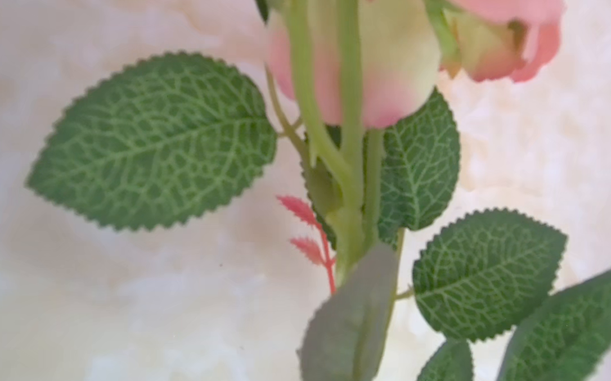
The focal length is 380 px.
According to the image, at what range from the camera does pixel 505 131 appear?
8.16 inches

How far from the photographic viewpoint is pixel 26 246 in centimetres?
13.8

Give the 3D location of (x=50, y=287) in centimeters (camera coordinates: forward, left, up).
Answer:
(13.9, 8.5, -3.1)

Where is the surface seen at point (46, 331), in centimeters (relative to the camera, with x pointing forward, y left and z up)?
(13.8, 8.6, -4.5)

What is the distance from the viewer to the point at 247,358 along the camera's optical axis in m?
0.155

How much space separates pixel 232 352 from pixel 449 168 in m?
0.112

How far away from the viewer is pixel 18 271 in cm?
13.7

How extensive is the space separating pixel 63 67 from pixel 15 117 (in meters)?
0.022

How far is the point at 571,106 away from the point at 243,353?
239 mm

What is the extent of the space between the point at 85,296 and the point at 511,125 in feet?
0.721

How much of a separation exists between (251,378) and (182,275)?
48 millimetres

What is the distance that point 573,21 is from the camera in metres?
0.235

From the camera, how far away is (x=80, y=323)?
0.461 feet

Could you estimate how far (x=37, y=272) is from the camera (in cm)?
13.8

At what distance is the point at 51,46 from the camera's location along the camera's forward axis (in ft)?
0.480

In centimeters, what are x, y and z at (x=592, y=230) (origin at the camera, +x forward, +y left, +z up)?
(22.4, -18.6, -2.4)

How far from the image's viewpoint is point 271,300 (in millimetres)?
160

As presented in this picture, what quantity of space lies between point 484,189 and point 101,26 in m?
0.189
